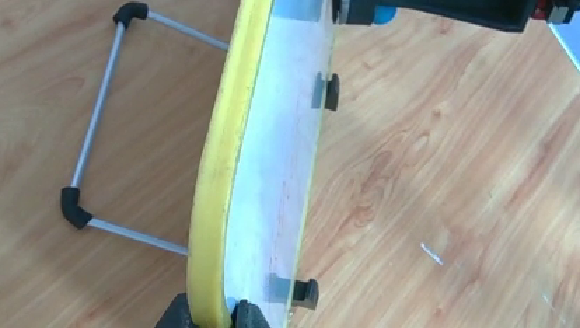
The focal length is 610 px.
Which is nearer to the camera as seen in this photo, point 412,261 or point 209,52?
point 209,52

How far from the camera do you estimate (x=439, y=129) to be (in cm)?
56.0

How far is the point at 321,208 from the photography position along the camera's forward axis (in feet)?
1.464

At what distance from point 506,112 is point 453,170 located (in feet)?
0.395

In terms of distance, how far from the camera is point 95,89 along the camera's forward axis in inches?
14.59

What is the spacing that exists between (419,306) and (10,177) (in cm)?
31.2

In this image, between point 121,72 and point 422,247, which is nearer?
point 121,72

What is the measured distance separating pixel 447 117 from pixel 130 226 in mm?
333

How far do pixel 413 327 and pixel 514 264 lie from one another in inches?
5.89

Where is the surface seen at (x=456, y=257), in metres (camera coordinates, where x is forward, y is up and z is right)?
(0.516, -0.079, 0.136)

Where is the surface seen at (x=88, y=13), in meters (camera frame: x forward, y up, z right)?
(0.387, 0.096, -0.129)

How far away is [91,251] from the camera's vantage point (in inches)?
13.04

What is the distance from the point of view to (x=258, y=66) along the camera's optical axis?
117 millimetres

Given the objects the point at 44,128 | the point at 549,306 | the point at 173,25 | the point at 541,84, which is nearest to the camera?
the point at 44,128

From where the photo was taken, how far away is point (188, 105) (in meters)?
0.407

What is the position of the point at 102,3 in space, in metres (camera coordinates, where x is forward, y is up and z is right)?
(0.396, 0.104, -0.123)

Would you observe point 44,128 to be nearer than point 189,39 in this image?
Yes

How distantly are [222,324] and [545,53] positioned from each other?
689 millimetres

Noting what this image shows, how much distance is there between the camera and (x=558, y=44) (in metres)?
0.747

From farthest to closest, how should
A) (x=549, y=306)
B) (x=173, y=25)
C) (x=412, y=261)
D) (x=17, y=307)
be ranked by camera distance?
(x=549, y=306)
(x=412, y=261)
(x=173, y=25)
(x=17, y=307)

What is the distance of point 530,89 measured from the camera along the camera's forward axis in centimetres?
67.5

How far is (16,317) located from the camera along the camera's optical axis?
29.5 centimetres

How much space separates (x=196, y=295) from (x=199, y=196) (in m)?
0.019
